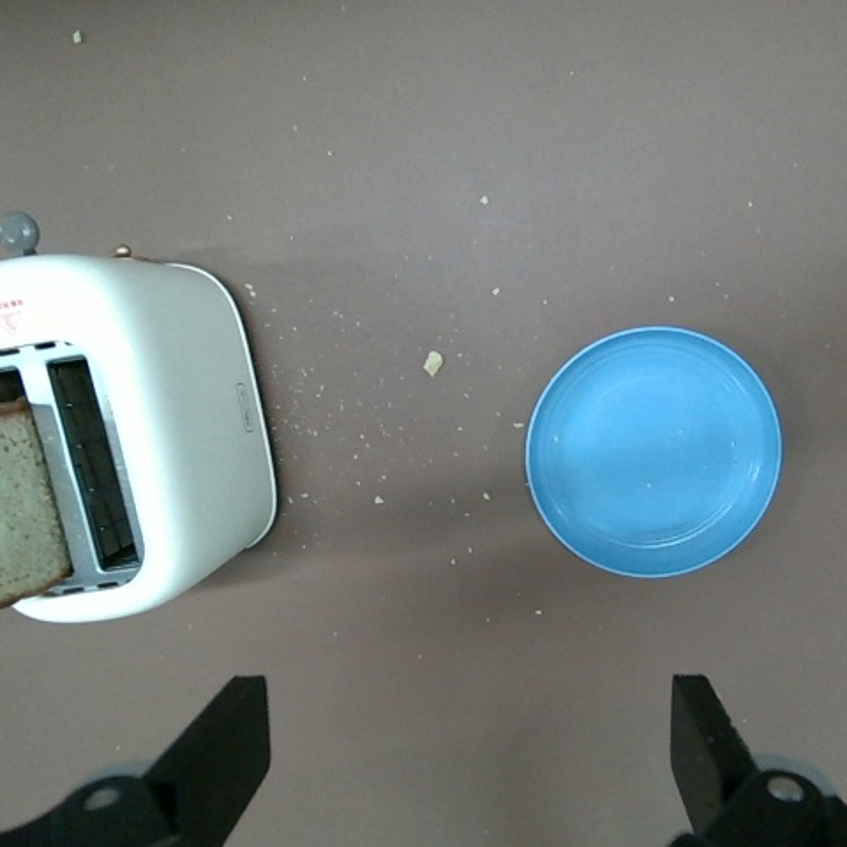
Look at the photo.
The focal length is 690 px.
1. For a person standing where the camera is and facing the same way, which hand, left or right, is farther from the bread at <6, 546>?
right
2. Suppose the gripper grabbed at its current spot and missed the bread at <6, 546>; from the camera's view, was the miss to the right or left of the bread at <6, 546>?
right
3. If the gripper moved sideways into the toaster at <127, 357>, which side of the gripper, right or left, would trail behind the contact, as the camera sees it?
right
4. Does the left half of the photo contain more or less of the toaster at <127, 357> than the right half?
more
